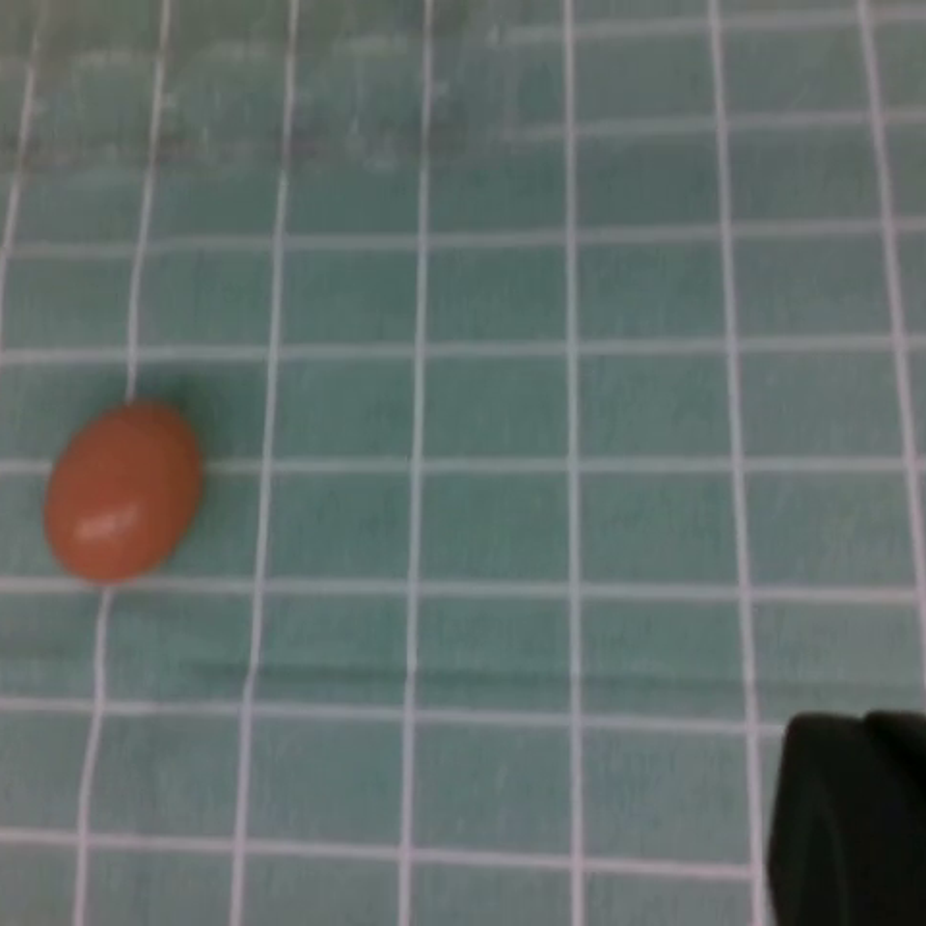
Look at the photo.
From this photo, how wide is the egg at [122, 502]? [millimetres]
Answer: 42
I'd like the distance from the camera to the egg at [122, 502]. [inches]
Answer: 13.1
